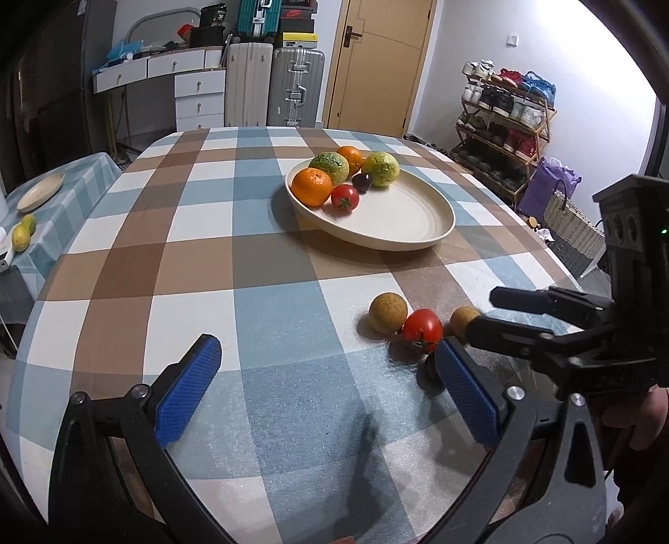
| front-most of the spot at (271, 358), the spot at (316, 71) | the spot at (271, 358) |
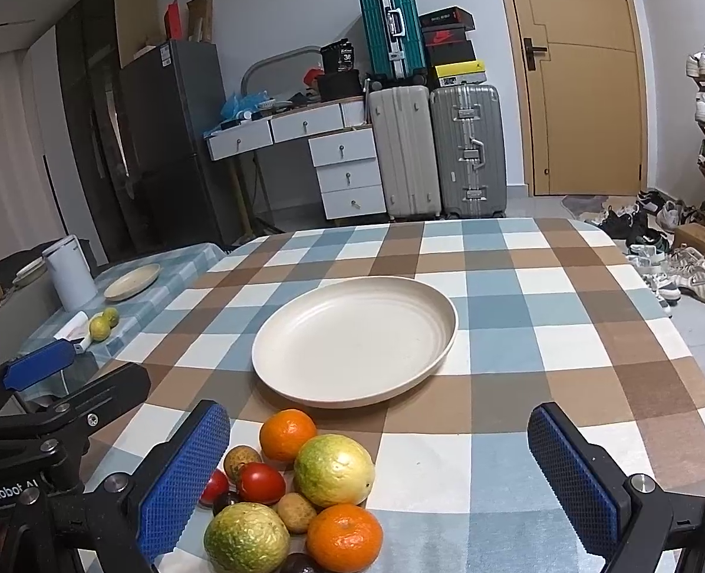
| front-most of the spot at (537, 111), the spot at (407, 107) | the spot at (407, 107) |
